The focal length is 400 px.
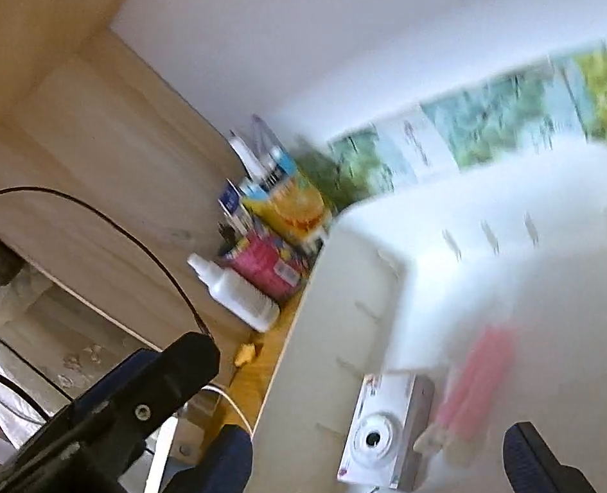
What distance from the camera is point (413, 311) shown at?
34.3cm

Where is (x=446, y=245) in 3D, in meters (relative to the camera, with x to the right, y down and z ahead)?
(0.129, -0.003, 0.345)

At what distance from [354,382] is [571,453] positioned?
17.8cm

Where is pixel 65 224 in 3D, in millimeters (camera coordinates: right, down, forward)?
(-264, -37, 381)

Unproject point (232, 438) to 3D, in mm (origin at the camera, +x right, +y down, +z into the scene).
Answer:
(-21, 52, 99)

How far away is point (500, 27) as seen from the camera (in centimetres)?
29.6

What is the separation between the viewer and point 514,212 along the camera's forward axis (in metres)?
0.28

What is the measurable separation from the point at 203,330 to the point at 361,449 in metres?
0.27

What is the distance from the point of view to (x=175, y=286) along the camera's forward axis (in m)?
0.45

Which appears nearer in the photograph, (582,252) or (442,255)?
(582,252)

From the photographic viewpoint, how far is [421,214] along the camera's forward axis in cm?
33.1

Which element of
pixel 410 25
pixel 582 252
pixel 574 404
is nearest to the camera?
pixel 574 404

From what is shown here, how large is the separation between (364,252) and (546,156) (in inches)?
6.96

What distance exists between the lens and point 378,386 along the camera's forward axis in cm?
28.1

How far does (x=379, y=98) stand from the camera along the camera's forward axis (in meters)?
0.42

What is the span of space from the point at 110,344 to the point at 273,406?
29.8 cm

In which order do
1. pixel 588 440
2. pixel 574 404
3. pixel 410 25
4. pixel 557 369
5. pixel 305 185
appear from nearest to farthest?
pixel 588 440, pixel 574 404, pixel 557 369, pixel 410 25, pixel 305 185

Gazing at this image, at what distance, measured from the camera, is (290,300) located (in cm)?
48.8

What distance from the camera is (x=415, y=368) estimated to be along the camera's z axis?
11.72 inches

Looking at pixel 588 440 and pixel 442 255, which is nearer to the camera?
pixel 588 440

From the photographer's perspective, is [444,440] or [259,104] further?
[259,104]

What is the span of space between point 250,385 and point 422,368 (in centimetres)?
21.5

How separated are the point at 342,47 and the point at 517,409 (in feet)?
1.25
